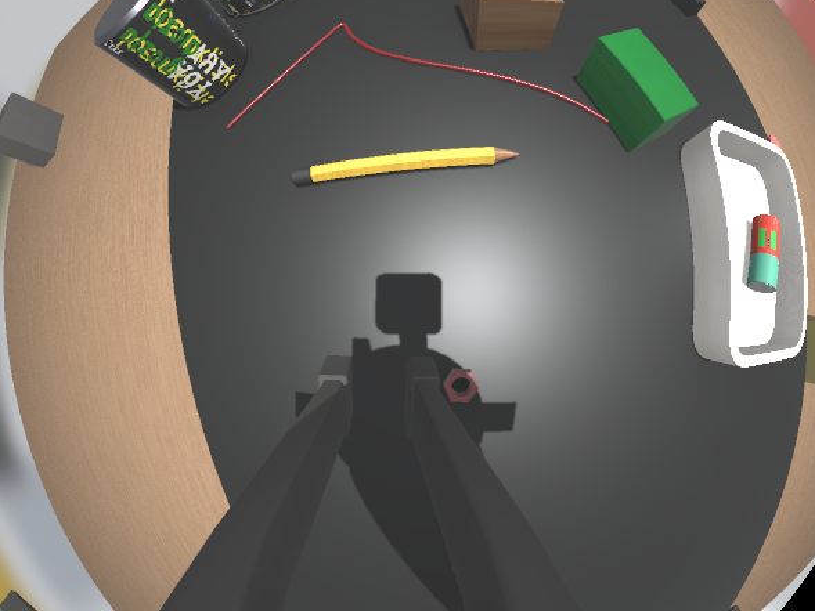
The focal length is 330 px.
1. Would the hand remain short of the nut seen at [464, 394] following a 3 in forward move along its axis?
No.
2. to reach the block seen at [634, 87] the gripper should move how much each direction in its frame
Answer in inches. Use signs: + is right and up and forward.
(5.4, 5.6, 1.0)
3. How far does the can seen at [172, 36] sit to either side of the jaws, in inches? Use signs: + is right.
-5.2
4. Calculate the end-effector-frame translation, excluding approach, that aligns the gripper with the pencil. Answer in inches. Count right and up as positive.
(0.4, 3.6)
5. Could you estimate how far the block seen at [508, 4] is from the fingertips of the gripper, in inches?
8.3
6. Is the gripper pointing at the surface at [262, 199] tightly enough, meaning within 2 in?
No.
